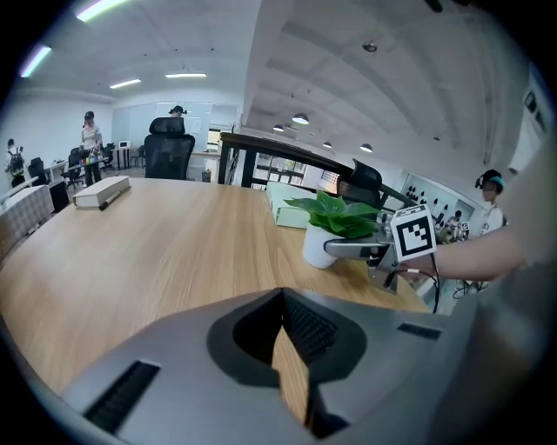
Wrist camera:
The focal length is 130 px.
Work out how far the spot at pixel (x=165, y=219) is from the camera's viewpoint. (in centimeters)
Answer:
28.4cm.
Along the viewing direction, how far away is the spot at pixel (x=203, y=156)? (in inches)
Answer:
72.9in.
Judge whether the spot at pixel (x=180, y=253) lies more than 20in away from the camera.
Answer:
No.
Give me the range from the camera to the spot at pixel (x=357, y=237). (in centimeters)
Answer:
21.1cm.
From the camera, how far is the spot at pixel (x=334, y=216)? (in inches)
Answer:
8.0in.
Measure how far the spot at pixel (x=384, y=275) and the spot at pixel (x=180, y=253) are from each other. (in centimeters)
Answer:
38.9cm.
